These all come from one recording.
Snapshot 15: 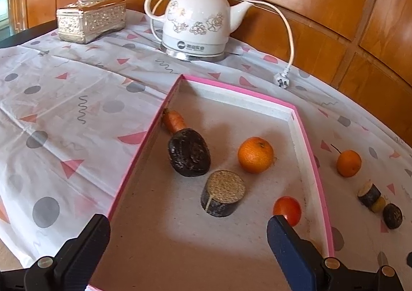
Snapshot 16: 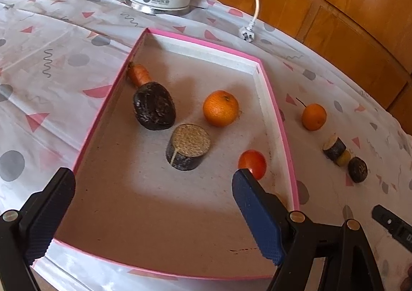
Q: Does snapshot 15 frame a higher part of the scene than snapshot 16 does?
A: Yes.
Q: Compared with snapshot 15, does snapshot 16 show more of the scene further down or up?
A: Down.
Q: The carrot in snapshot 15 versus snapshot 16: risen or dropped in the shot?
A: Dropped.
